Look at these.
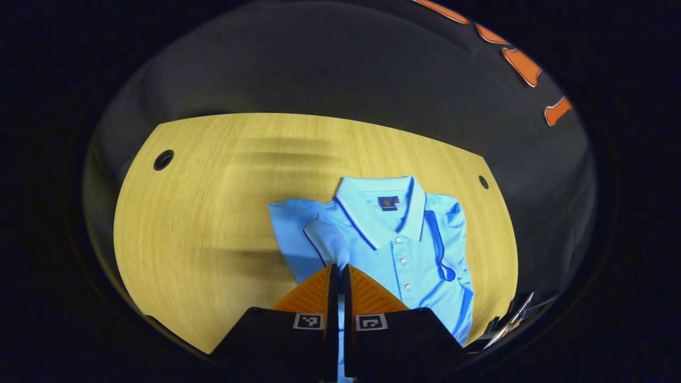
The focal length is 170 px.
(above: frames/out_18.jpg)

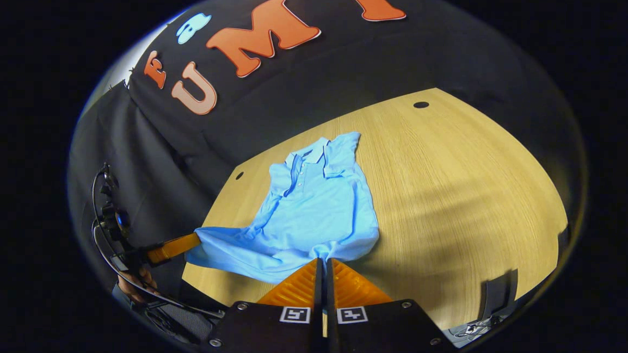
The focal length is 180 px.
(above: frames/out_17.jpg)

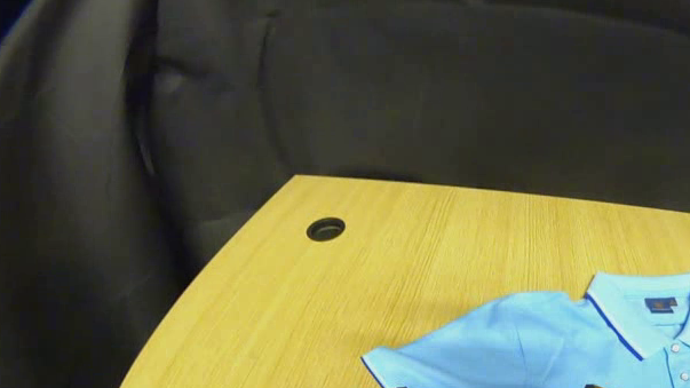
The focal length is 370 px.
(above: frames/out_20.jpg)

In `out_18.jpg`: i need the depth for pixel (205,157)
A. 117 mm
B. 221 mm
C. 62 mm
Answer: B
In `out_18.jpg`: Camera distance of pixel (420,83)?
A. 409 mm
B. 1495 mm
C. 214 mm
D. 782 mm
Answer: C
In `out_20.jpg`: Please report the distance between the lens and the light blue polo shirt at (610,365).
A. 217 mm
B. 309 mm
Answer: A
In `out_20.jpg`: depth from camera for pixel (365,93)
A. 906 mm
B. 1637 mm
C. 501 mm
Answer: C
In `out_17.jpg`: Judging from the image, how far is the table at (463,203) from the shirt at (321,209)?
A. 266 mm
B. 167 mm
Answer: A
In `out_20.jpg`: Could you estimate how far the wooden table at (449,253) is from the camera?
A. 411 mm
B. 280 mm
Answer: A
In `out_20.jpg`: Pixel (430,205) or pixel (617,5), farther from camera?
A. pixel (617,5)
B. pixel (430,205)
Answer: B
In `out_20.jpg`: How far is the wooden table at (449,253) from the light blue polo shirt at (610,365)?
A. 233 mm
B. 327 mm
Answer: A
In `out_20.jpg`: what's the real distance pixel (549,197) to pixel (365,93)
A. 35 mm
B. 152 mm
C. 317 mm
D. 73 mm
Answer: C
